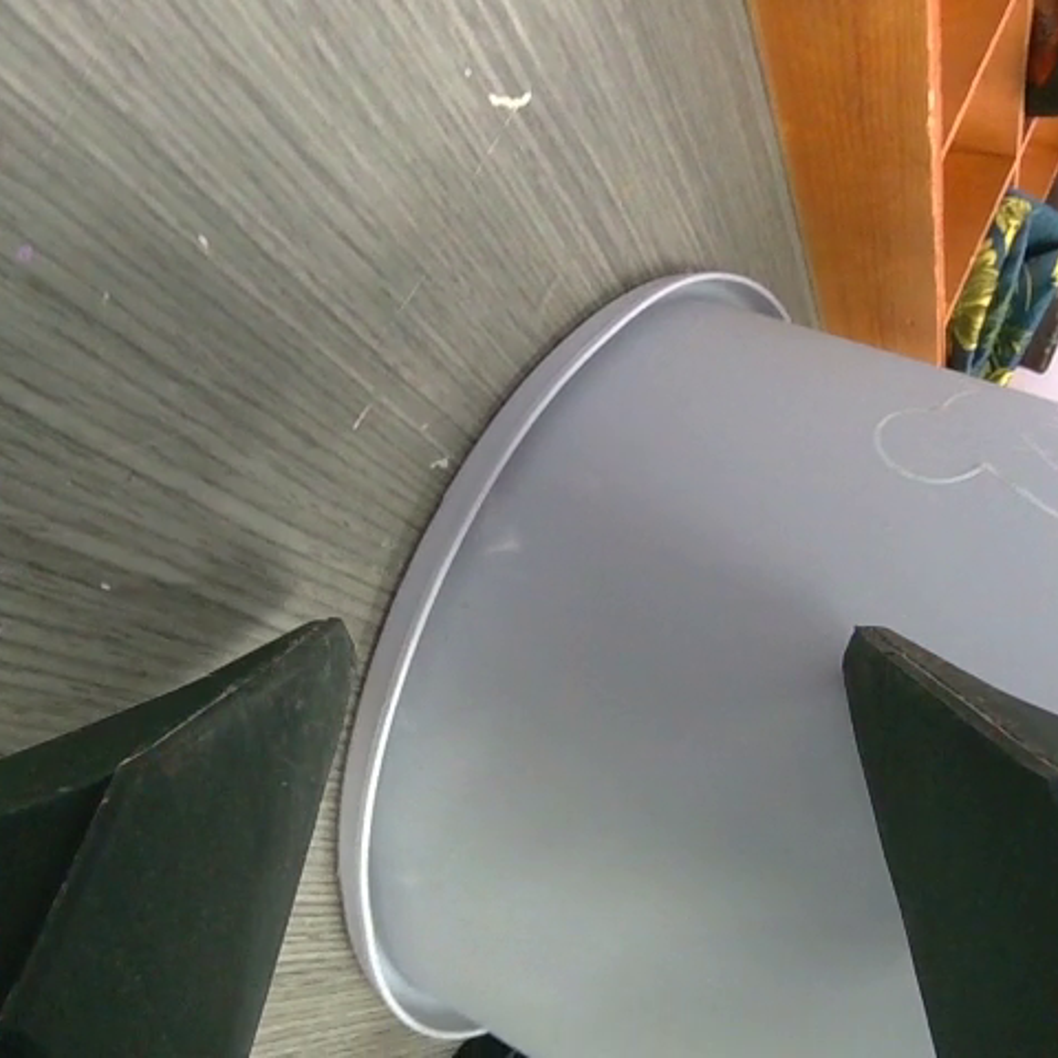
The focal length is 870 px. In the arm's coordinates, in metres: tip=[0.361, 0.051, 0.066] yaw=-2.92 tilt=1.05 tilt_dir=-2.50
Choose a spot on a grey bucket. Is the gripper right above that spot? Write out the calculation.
Grey bucket: pixel (611, 854)
Where the gripper would land: (375, 560)
Offset right in the picture ≈ -0.011 m (measured in the arm's xy plane; from this camera angle, the point appears right of the landing spot)
Offset up in the picture ≈ -0.035 m
Picture right, in the arm's axes = (cos(yaw), sin(yaw)) = (cos(-2.92), sin(-2.92)) = (-0.976, -0.220)
Picture up, in the arm's axes = (-sin(yaw), cos(yaw)) = (0.220, -0.976)
Move = offset right × picture right + offset up × picture up = -0.011 × (-0.976, -0.220) + (-0.035) × (0.220, -0.976) = (0.003, 0.037) m
New position = tip + move = (0.361, 0.051) + (0.003, 0.037) = (0.364, 0.088) m
Length of the move = √(0.003² + 0.037²) = 0.037 m
Lined up (within 0.02 m)? 0.037 ≥ 0.02, so no
